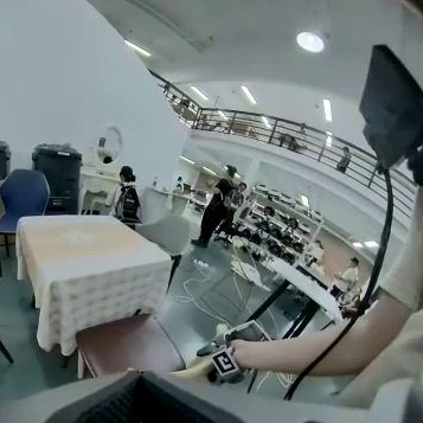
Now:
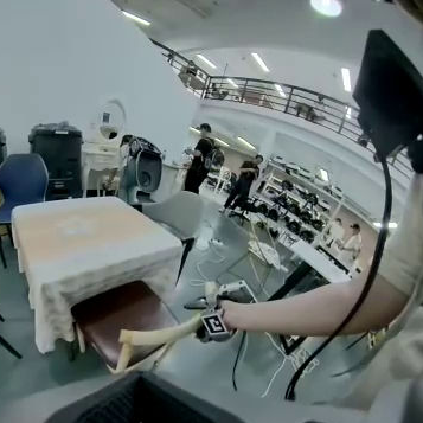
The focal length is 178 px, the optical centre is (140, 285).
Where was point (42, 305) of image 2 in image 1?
[48, 302]
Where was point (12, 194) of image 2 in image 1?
[13, 207]
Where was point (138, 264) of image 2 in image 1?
[134, 273]
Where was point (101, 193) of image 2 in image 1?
[95, 213]
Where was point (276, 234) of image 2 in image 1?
[259, 256]
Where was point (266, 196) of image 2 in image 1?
[249, 221]
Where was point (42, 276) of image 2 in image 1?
[51, 275]
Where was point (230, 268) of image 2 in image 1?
[214, 287]
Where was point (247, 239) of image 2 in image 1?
[230, 260]
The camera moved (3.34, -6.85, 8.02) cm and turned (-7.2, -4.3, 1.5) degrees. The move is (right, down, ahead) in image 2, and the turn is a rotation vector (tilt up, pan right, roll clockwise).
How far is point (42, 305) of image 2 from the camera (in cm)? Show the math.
Match in image 1: (48, 302)
Lens distortion: too large to triangulate
Depth ≈ 48.8 cm
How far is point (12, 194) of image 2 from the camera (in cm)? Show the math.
Match in image 1: (13, 207)
Lens distortion: too large to triangulate
Depth ≈ 120.3 cm
